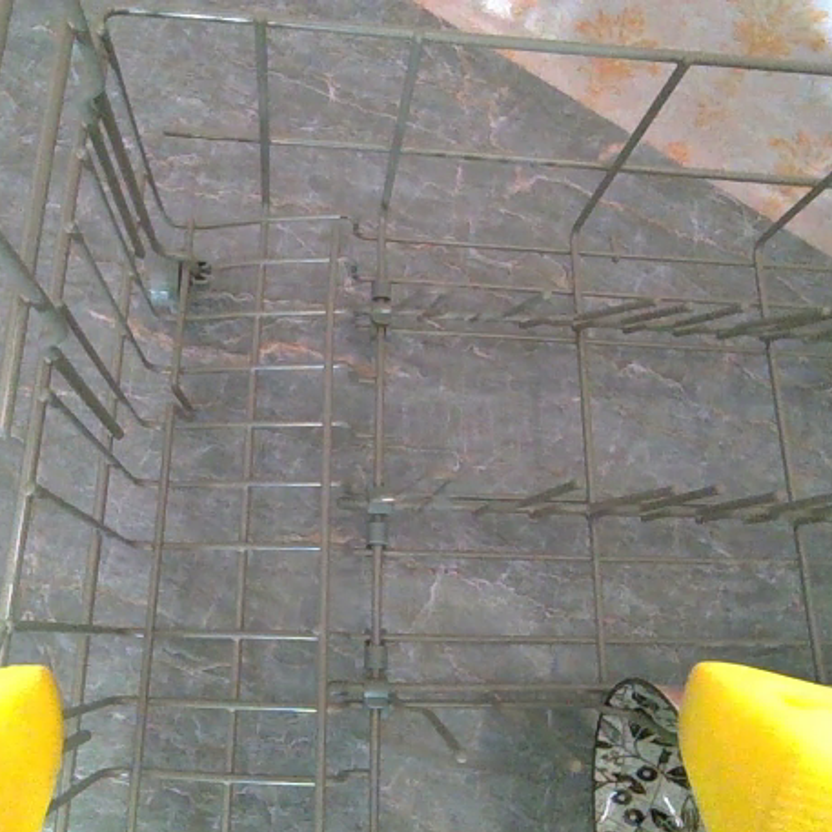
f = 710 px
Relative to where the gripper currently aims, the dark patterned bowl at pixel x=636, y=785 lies 12 cm to the right and 20 cm down.
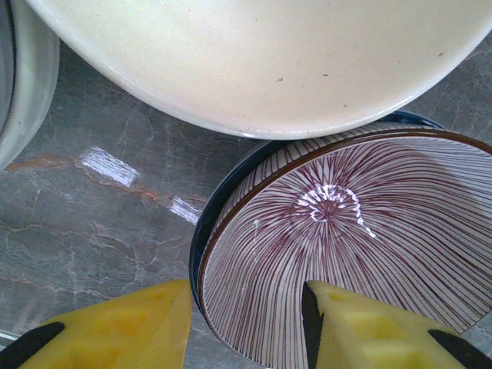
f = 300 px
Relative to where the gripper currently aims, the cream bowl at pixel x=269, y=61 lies 1 cm to the right and 7 cm up.
